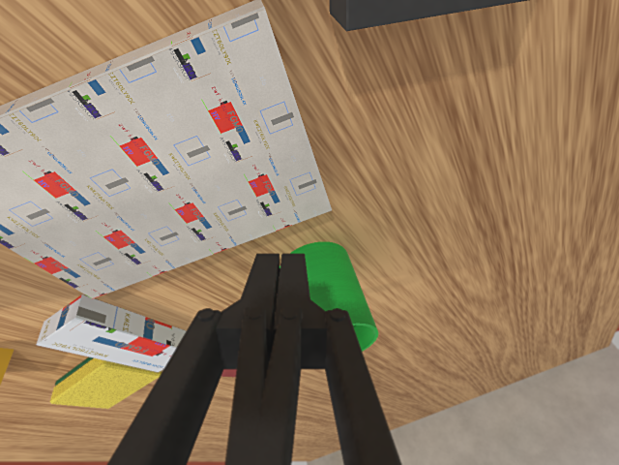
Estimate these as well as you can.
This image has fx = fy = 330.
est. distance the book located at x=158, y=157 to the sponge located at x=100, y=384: 30 centimeters
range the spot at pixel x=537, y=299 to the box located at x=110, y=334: 60 centimeters
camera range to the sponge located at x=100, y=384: 36 centimeters
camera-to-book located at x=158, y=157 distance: 20 centimeters
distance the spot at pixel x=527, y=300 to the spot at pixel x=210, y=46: 58 centimeters
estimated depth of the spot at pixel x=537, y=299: 54 centimeters
